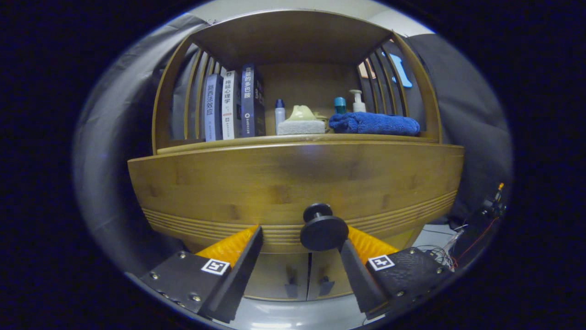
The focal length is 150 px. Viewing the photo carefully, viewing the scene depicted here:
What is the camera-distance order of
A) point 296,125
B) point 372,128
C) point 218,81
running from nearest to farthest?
point 296,125, point 372,128, point 218,81

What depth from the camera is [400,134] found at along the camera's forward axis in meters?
0.238

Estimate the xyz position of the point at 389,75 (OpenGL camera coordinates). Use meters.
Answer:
(0.287, 0.316, -0.301)

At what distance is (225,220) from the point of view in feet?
0.467

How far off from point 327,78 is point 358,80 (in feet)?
0.435

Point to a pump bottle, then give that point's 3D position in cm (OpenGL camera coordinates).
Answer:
[357,101], at (21.8, 25.0, -43.7)

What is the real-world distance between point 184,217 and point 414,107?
100.6 centimetres

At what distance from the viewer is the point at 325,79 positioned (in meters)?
0.499

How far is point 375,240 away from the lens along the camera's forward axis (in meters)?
0.094

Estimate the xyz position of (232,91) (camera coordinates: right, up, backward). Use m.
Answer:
(-0.167, 0.235, -0.346)

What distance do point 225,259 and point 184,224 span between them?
120 mm

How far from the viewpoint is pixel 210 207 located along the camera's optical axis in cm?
14.0

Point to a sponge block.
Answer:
(301, 124)

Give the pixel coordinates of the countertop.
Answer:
[256,141]

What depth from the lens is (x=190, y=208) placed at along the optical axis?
0.462 feet

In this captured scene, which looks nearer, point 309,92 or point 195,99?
point 195,99

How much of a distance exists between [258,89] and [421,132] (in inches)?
17.96

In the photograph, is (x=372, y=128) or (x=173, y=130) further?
(x=173, y=130)

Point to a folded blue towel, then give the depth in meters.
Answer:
(373, 123), 0.236 meters

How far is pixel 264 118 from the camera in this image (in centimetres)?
50.5

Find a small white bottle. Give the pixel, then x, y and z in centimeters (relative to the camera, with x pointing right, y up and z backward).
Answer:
(279, 114), at (-4.0, 17.2, -42.7)

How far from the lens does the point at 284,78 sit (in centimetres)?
49.6
